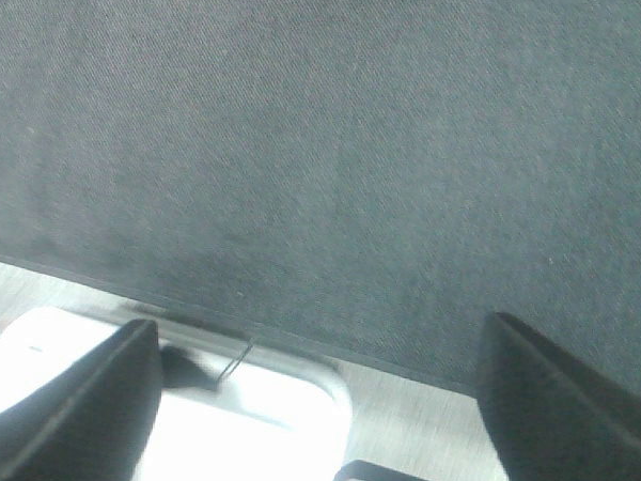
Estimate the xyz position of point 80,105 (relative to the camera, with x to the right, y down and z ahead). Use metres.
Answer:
(-0.158, -0.089, 0.349)

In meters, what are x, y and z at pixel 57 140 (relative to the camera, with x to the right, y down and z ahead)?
(-0.174, -0.066, 0.351)

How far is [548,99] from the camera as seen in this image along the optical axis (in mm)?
306

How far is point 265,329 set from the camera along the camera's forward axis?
0.326 meters

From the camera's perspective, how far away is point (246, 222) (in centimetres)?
33.0

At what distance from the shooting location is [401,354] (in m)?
0.313

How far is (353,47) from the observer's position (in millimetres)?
324

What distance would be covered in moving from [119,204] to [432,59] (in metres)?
0.215

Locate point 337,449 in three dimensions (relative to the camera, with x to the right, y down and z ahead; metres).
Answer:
(0.009, 0.120, 0.316)

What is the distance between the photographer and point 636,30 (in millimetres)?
300

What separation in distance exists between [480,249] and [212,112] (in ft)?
0.604

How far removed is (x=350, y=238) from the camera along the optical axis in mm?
320

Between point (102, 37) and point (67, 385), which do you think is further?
point (102, 37)

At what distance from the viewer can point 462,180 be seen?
312 millimetres

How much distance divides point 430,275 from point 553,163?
9.4cm

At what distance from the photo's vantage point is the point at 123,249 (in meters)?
0.342

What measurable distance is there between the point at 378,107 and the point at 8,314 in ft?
0.899

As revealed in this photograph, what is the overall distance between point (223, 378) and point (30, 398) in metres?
0.252

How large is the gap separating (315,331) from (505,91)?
18.0 centimetres

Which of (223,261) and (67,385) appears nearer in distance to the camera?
(67,385)

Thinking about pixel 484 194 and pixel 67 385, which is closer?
pixel 67 385
